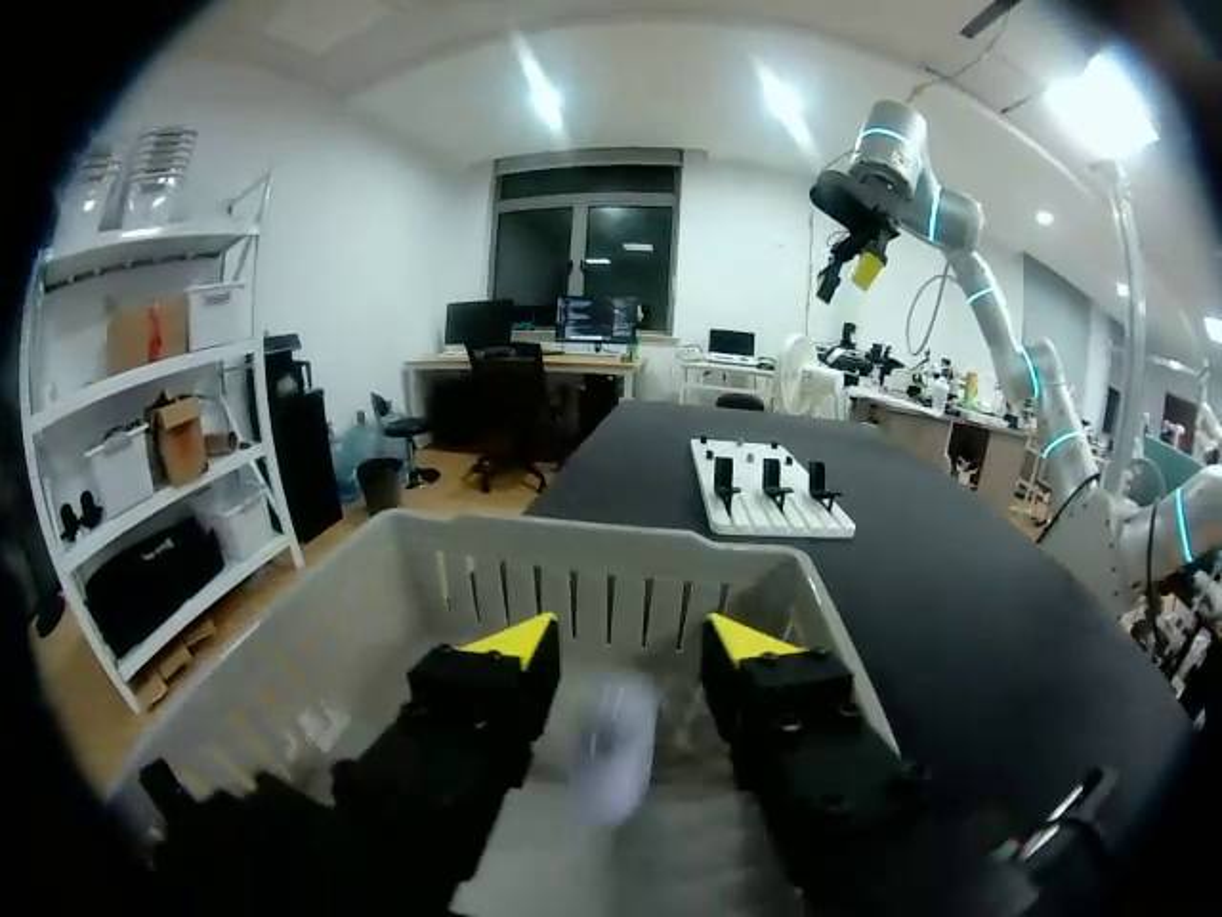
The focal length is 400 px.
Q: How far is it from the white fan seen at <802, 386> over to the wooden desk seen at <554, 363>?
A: 1511 millimetres
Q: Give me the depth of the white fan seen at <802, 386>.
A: 1436 millimetres
